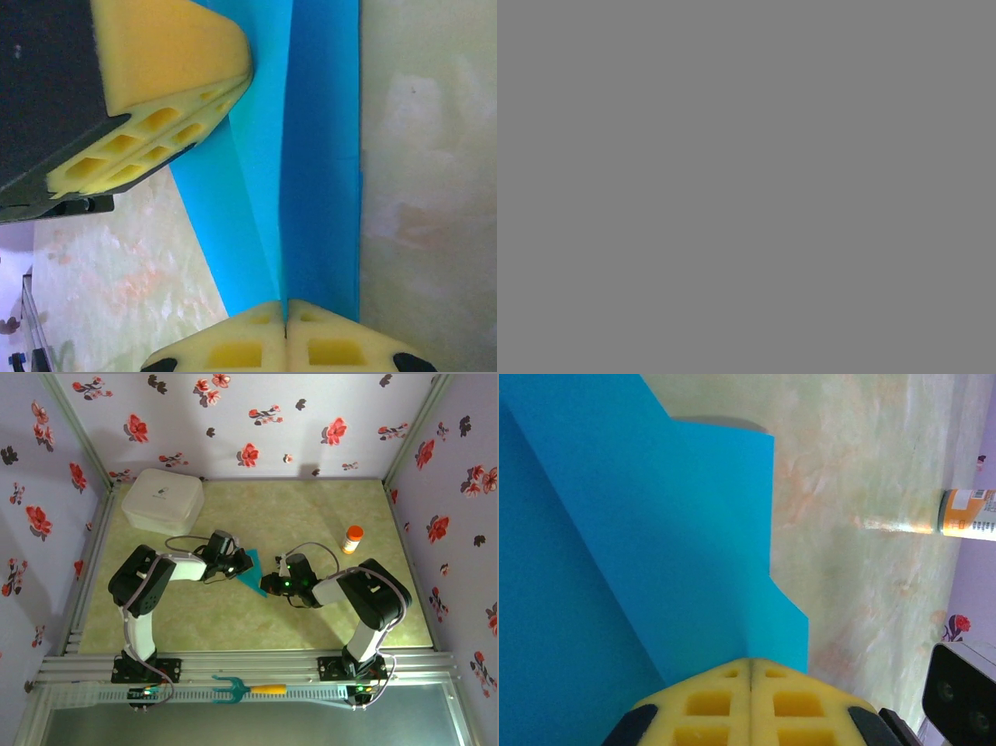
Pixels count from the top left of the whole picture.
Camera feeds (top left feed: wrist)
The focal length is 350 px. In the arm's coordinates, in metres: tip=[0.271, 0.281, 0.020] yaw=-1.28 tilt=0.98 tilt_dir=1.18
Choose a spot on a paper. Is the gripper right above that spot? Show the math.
Paper: pixel (321, 143)
Going straight down, the gripper lands at: (309, 311)
Gap right in the picture ≈ 0.012 m
Gap up in the picture ≈ 0.046 m
Picture right, in the arm's axes = (cos(yaw), sin(yaw)) = (cos(-1.28), sin(-1.28)) = (0.287, -0.958)
Picture up, in the arm's axes = (-sin(yaw), cos(yaw)) = (0.958, 0.287)
Move = gap right · picture right + gap up · picture up = 0.012 · (0.287, -0.958) + 0.046 · (0.958, 0.287) = (0.048, 0.002) m
New position = tip + move = (0.271, 0.281) + (0.048, 0.002) = (0.319, 0.283) m
Length of the move = √(0.048² + 0.002²) = 0.048 m
Lined up (within 0.02 m)? 0.048 ≥ 0.02, so no
